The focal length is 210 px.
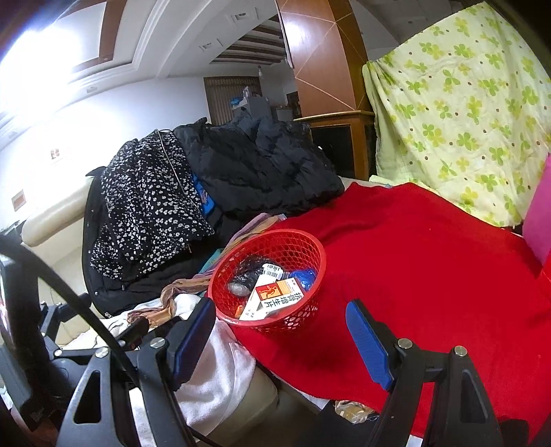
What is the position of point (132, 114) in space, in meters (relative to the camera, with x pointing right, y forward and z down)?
(-2.704, 2.672, -2.376)

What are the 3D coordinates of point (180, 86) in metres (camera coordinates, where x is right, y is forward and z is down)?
(-1.994, 3.104, -3.191)

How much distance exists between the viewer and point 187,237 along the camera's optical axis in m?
0.503

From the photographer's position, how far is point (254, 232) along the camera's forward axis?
61.9 cm

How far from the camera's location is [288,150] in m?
0.707

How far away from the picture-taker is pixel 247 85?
4.084 meters

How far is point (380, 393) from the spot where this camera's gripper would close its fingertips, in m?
0.273

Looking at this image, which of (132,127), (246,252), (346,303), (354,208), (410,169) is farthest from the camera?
(132,127)

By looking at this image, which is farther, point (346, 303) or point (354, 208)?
point (354, 208)

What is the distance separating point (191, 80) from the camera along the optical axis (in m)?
3.196

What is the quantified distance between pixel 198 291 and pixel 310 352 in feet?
1.171

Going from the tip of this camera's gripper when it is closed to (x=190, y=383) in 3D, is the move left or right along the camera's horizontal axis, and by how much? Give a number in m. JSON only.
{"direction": "left", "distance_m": 0.169}

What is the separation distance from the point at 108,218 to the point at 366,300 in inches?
30.14

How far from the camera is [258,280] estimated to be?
401 mm

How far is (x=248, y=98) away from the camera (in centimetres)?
371.9

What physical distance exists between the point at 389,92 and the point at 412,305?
1117 millimetres

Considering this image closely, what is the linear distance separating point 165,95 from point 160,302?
4.345 meters

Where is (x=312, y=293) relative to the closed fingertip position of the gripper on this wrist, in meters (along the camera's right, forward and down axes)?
(0.052, 0.187, 0.041)

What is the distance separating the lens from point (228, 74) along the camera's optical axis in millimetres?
3683

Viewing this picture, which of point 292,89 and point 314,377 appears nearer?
point 314,377

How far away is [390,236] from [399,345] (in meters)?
0.635

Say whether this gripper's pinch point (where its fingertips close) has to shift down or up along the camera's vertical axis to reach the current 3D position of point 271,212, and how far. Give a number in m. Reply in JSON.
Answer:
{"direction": "up", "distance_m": 0.133}

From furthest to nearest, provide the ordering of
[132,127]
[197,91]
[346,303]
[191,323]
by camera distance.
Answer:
[197,91]
[132,127]
[346,303]
[191,323]

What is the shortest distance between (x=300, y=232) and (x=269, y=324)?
21.0 cm

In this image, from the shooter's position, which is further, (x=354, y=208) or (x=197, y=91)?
(x=197, y=91)

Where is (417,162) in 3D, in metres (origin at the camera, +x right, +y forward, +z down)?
(0.698, 0.844, -0.402)

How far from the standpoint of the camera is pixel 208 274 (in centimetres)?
56.3
